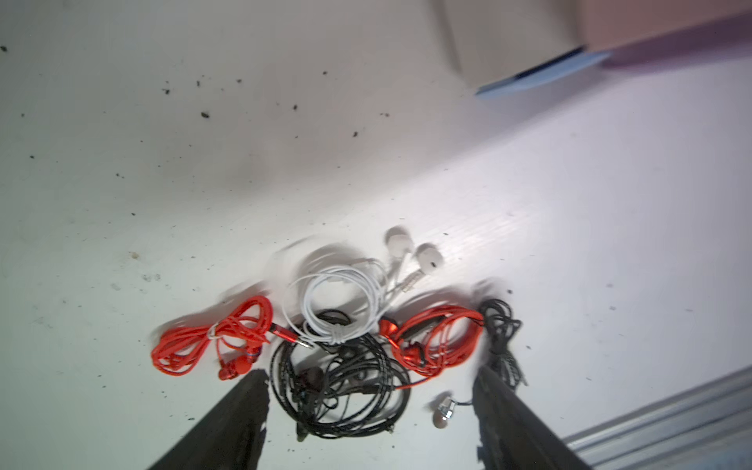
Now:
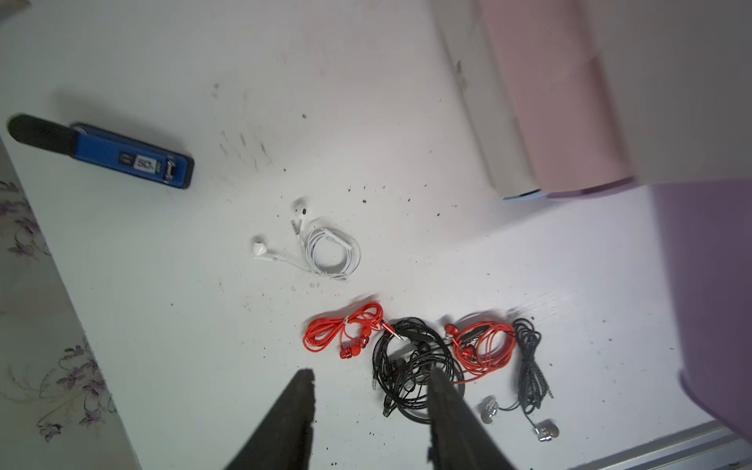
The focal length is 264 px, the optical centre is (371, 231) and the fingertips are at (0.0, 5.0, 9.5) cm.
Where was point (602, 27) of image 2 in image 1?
out of view
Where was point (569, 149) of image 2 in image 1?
out of view
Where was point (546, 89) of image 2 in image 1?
out of view
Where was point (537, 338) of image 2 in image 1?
[514, 327]
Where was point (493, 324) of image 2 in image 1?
[450, 312]
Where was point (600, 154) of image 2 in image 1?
out of view
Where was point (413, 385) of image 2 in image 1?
[334, 402]
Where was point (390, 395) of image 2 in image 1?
[300, 423]
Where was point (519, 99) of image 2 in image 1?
out of view
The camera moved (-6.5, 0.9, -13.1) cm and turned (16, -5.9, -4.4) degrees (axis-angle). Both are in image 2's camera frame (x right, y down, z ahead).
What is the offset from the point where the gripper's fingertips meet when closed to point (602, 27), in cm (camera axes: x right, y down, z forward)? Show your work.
Same point in image 1: out of view, so can't triangulate
Estimated depth ≈ 11.3 cm
Right of the camera ≈ 10.0 cm
Down from the camera ≈ -8.2 cm
From the fingertips = (right, down, depth) − fingertips = (10.0, -8.2, 11.3) − (0.0, 5.0, 9.5) = (10.0, -13.2, 1.8) cm
Between the fingers? no
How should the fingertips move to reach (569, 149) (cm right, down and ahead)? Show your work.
Same point in image 1: out of view, so can't triangulate
Estimated depth ≈ 15.7 cm
Right of the camera ≈ 11.9 cm
Down from the camera ≈ -4.6 cm
From the fingertips = (right, down, depth) − fingertips = (11.9, -4.6, 15.7) − (0.0, 5.0, 9.5) = (11.9, -9.6, 6.2) cm
Between the fingers? no
